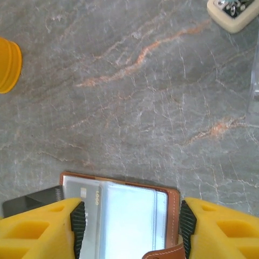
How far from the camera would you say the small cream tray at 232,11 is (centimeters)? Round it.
18 cm

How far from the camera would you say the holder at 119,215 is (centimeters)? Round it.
22 cm

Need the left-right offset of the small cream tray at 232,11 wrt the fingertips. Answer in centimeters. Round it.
right by 9 cm

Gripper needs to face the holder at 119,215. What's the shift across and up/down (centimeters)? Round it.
left by 1 cm; down by 11 cm

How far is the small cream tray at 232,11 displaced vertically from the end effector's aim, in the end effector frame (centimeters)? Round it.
up by 8 cm

